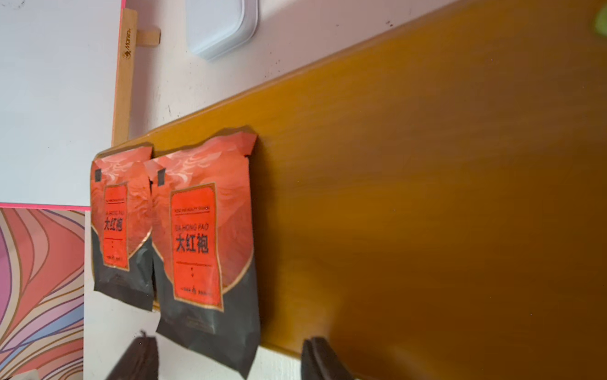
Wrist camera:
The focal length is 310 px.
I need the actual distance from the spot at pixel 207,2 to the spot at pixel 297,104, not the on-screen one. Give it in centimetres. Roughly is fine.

Roughly 27 cm in a straight line.

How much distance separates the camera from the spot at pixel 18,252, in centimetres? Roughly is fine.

Maybe 48 cm.

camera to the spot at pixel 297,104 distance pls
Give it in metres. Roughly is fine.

Depth: 0.11 m.

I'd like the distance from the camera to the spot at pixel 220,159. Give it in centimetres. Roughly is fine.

About 12 cm from the camera.

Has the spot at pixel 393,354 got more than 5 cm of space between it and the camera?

Yes

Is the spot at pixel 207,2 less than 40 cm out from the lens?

Yes

